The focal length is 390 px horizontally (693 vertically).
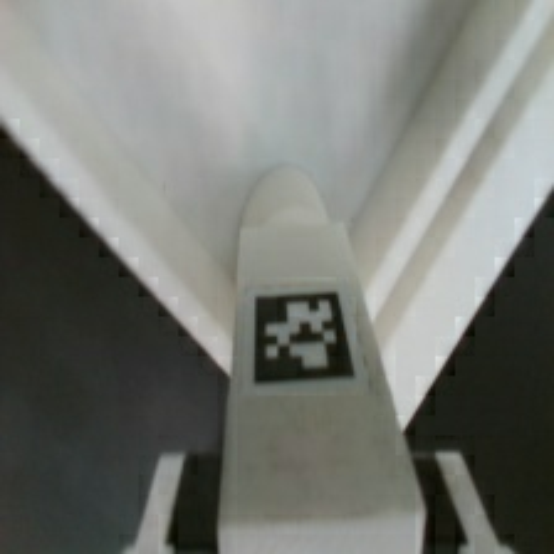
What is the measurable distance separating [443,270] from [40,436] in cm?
15.5

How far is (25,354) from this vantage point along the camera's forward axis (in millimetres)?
145

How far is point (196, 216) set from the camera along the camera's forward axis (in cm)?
14.1

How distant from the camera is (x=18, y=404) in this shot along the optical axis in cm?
15.0

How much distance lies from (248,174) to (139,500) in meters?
0.094

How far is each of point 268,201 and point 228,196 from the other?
18 mm

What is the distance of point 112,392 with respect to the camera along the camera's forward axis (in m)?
0.154

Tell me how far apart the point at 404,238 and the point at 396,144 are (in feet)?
0.092

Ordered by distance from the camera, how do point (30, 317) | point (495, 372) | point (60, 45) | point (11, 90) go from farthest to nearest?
point (495, 372), point (30, 317), point (60, 45), point (11, 90)

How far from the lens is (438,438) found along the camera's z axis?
18.2 centimetres

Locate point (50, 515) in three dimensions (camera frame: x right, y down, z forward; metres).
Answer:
(-0.096, 0.057, 0.164)

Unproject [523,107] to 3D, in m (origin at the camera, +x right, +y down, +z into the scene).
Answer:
(0.075, -0.029, 0.121)

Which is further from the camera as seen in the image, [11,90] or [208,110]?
[208,110]

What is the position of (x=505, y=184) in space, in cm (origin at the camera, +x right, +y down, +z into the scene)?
(7.1, -1.6, 12.4)

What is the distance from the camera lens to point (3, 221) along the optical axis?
0.437ft

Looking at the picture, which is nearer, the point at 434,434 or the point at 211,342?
the point at 211,342

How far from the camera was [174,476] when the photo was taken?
80mm

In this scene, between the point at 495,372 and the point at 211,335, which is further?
the point at 495,372

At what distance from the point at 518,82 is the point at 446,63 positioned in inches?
0.94

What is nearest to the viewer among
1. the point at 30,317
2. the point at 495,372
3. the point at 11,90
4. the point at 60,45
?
the point at 11,90

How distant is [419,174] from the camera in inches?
5.00

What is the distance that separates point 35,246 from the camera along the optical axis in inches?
5.38

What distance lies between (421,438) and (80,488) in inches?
5.87
